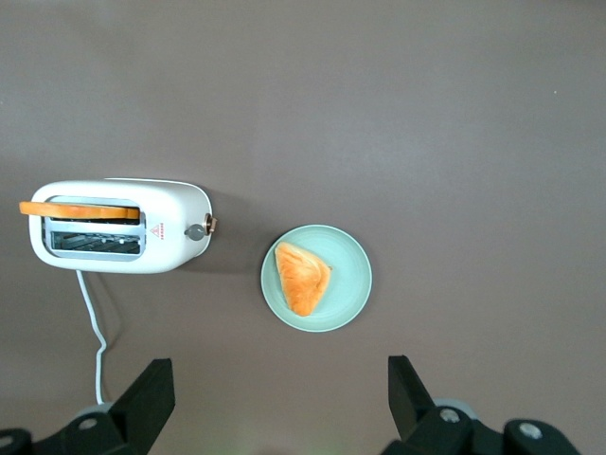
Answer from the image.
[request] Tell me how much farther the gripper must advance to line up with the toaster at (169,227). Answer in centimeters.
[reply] 35.9 cm.
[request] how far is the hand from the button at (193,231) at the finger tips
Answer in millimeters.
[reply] 407 mm.
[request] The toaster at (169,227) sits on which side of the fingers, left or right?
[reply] Left.
